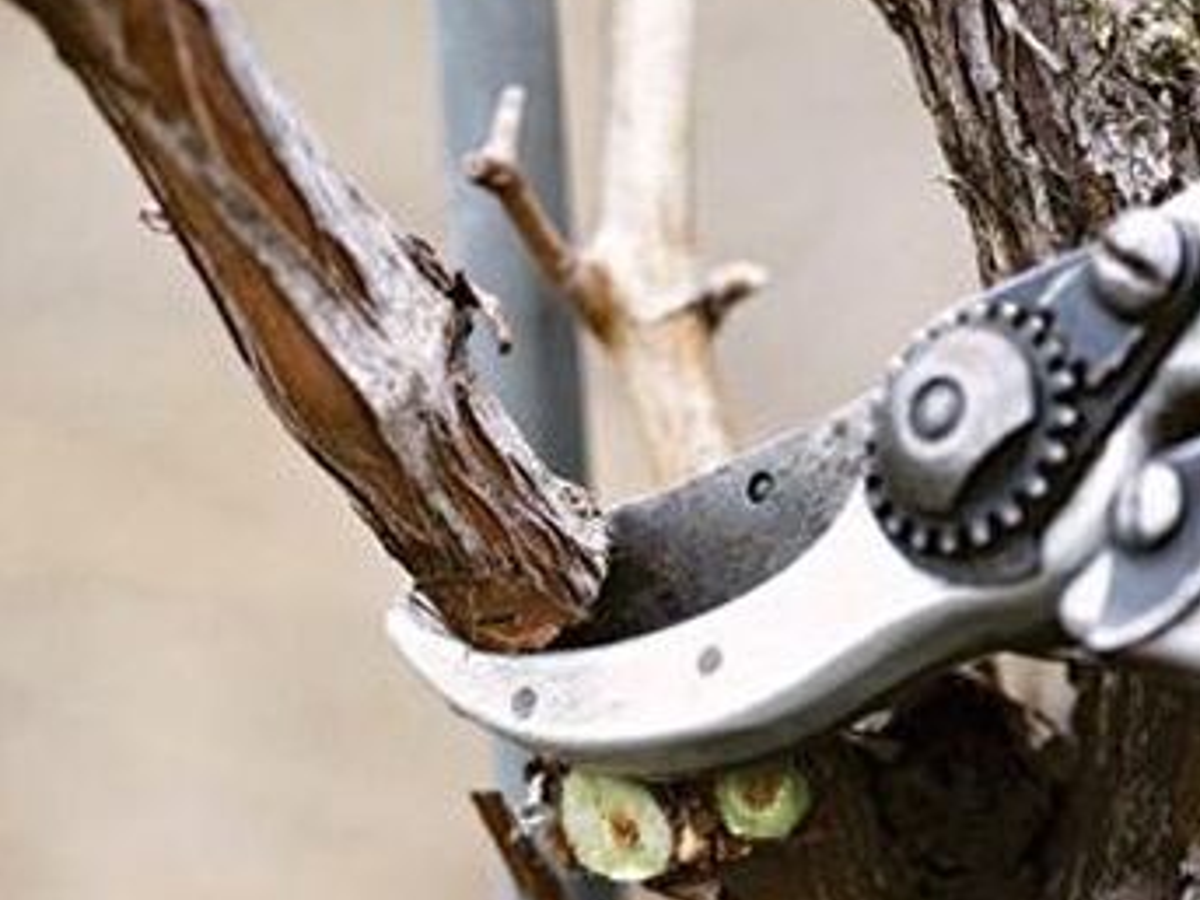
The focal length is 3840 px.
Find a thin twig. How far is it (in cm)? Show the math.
Position in the image: (537, 218)
Endpoints: (495, 106), (603, 337)
Apparent size = √((603 − 495)² + (337 − 106)²) = 255 px
Actual size ≈ 3.3 cm
Distance = focal length × actual size ÷ apparent size = 3840 × 3.3 ÷ 255 = 49.7 cm
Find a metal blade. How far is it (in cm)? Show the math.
Position in the image: (732, 660)
Endpoints: (460, 709), (1047, 597)
Apparent size = √((1047 − 460)² + (709 − 597)²) = 598 px
Actual size ≈ 6.1 cm
Distance = focal length × actual size ÷ apparent size = 3840 × 6.1 ÷ 598 = 39.2 cm
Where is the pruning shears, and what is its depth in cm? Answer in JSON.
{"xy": [998, 488], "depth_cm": 36.3}
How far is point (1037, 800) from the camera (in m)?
0.462
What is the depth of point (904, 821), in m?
0.458
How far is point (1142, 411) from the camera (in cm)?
35.9
